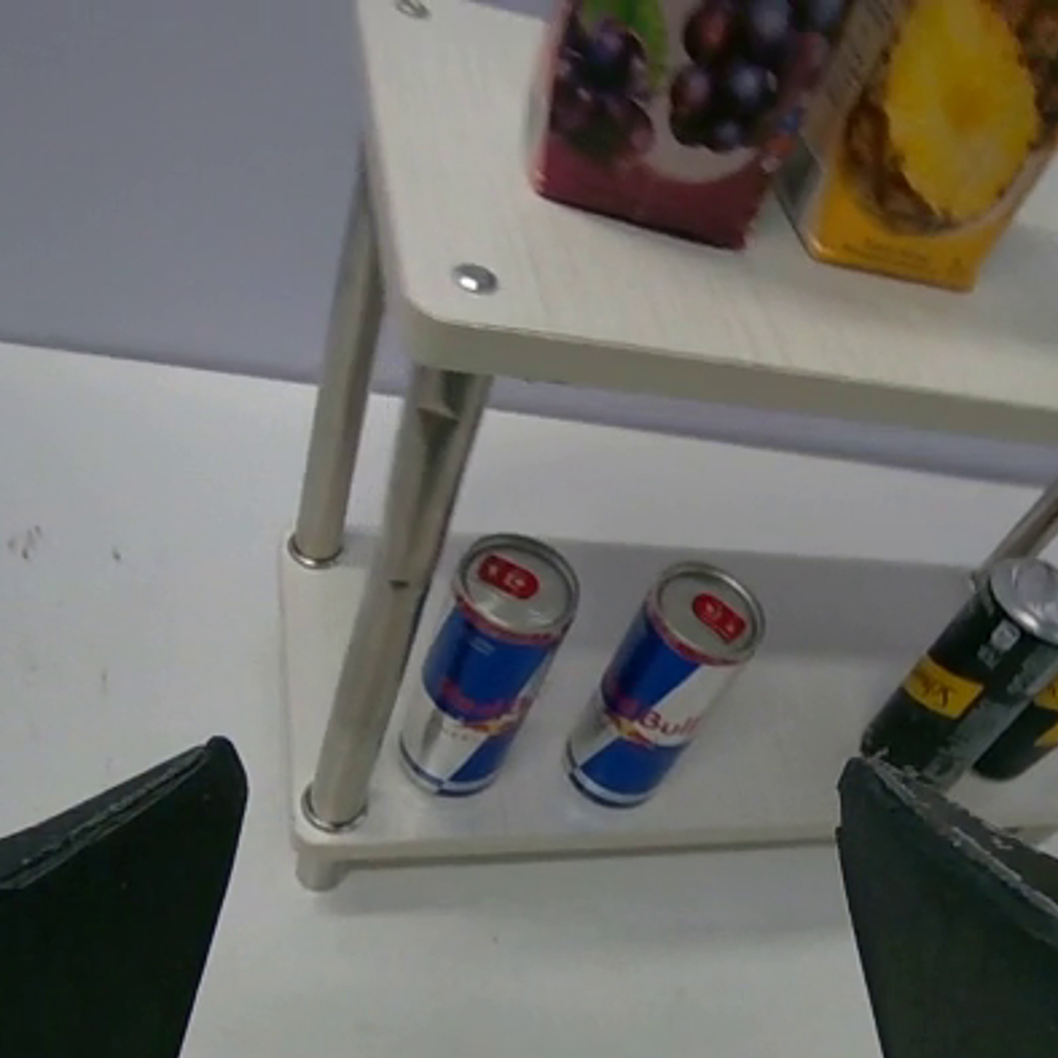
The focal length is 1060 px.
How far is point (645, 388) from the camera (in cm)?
29.5
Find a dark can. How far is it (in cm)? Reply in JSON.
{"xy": [1027, 618], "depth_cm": 49.6}
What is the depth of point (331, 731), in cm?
43.1
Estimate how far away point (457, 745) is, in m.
0.47
